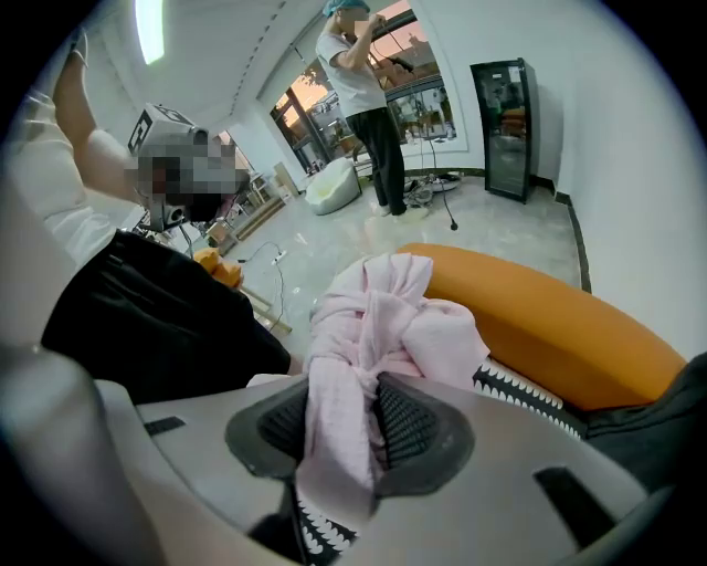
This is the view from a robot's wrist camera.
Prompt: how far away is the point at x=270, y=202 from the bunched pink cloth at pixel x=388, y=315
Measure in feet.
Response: 15.1

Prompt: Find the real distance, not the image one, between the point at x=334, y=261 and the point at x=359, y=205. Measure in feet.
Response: 3.2

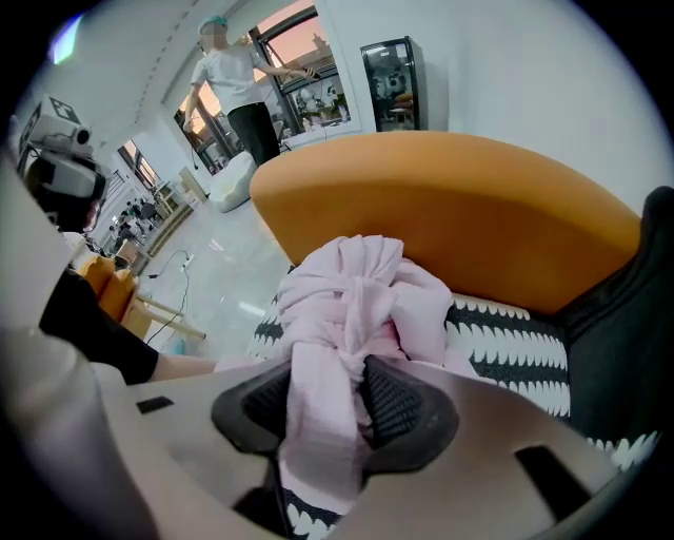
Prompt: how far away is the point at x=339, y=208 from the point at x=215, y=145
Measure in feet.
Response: 12.8

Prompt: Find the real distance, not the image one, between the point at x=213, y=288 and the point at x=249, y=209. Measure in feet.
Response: 3.4

